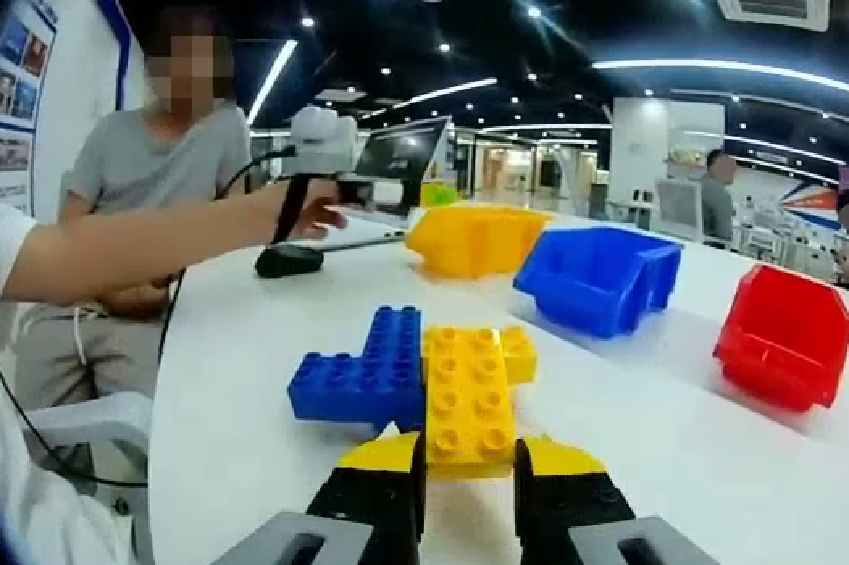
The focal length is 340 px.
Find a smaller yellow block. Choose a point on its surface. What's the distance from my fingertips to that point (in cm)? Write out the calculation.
Where the fingertips would meet: at (497, 415), depth ≈ 12.8 cm
Smaller yellow block: at (470, 420), depth ≈ 11.3 cm
Ahead = object depth − fingertip depth = 11.3 − 12.8 = -1.5 cm
Right of the fingertips ≈ -1.1 cm
Down from the fingertips ≈ -0.4 cm
Distance = √(ahead² + right² + down²) = √((-1.5)² + (-1.1)² + (-0.4)²) = 1.9 cm
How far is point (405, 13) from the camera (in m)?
2.661
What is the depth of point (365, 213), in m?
0.736
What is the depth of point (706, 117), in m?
2.888
